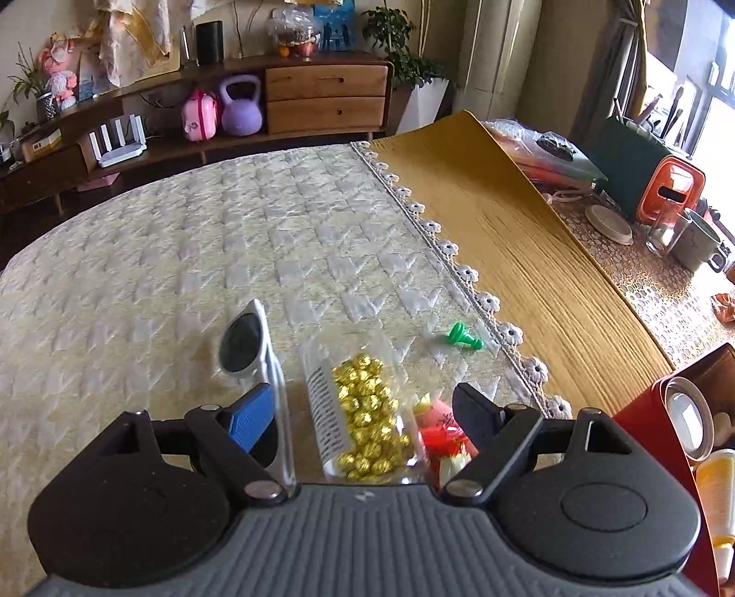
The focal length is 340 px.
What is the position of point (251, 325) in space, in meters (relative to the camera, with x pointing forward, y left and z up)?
(0.214, 0.072, -0.013)

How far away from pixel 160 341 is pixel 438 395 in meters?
0.204

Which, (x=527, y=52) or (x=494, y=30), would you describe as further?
(x=527, y=52)

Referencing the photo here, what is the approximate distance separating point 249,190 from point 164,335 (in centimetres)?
20.5

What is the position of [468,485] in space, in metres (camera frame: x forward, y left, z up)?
(0.061, -0.022, -0.037)

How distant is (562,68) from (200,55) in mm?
1650

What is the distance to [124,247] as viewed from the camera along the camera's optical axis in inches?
11.46

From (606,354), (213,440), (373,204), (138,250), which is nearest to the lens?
(213,440)

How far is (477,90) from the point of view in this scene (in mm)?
1324

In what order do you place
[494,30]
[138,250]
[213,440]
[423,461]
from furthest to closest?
[494,30] > [138,250] > [423,461] > [213,440]

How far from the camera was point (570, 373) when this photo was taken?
231 millimetres

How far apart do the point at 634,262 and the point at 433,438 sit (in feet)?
1.291

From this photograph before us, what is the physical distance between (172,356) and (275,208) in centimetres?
19.0

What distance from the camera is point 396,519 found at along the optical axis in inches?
2.11

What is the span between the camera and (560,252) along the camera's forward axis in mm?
335

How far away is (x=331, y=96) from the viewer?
4.004 feet

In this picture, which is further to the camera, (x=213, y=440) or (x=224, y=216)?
(x=224, y=216)

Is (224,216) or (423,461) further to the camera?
(224,216)

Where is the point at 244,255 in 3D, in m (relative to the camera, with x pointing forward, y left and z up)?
(0.292, 0.107, 0.045)

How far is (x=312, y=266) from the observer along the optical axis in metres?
0.287

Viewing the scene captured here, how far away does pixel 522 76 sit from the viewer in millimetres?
1276

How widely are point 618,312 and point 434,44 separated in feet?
5.230

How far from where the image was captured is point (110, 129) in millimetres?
1095
